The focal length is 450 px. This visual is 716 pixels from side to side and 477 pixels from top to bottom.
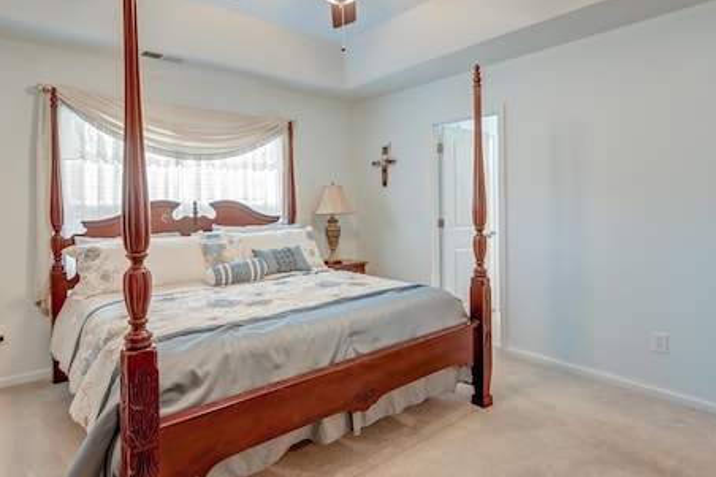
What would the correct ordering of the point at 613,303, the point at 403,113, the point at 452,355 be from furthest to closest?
1. the point at 403,113
2. the point at 613,303
3. the point at 452,355

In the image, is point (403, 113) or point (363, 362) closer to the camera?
point (363, 362)

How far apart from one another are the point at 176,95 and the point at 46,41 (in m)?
0.98

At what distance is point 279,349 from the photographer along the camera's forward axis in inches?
77.9

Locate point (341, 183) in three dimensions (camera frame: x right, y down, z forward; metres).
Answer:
(-0.20, -0.63, 5.01)

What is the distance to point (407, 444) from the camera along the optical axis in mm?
2421

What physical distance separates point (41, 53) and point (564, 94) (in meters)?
3.81

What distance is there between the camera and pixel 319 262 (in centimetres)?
375

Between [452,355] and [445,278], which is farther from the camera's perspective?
[445,278]

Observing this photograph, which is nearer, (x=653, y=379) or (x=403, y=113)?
(x=653, y=379)

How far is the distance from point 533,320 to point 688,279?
1098mm

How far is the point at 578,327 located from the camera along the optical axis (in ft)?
11.2

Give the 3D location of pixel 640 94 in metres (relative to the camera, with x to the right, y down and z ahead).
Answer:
(1.83, -0.95, 2.96)

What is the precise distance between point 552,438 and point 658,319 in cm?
117

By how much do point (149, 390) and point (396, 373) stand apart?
48.2 inches

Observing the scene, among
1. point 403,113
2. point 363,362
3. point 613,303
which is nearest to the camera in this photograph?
point 363,362

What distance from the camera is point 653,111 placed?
115 inches

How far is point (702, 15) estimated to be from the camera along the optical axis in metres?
2.68

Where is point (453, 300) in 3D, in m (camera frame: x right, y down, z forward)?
(0.57, 0.36, 2.79)

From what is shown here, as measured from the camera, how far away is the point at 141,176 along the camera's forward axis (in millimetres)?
1536

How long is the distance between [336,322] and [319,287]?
2.42 feet

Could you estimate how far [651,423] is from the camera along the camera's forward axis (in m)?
2.68

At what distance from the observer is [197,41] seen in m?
3.34
